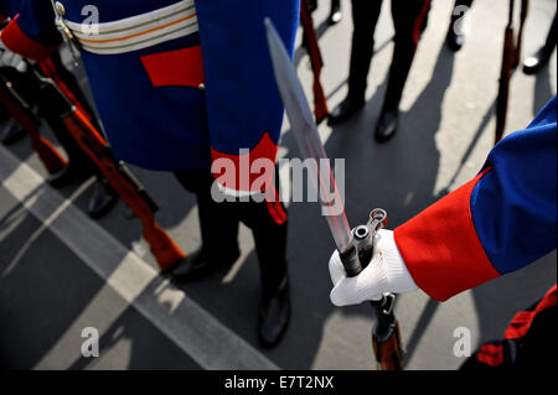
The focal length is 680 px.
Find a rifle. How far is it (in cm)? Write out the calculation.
Location: (107, 164)
Opposite edges: (40, 62), (176, 260)
Size in the image = √((176 − 40)² + (260 − 62)²) = 240 px
True size ≈ 62.5 cm
Distance = focal length × true size ÷ size in the image = 680 × 62.5 ÷ 240 = 177.1 cm
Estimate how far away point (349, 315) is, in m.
1.72
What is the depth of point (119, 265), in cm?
191.2
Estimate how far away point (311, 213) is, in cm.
196.6
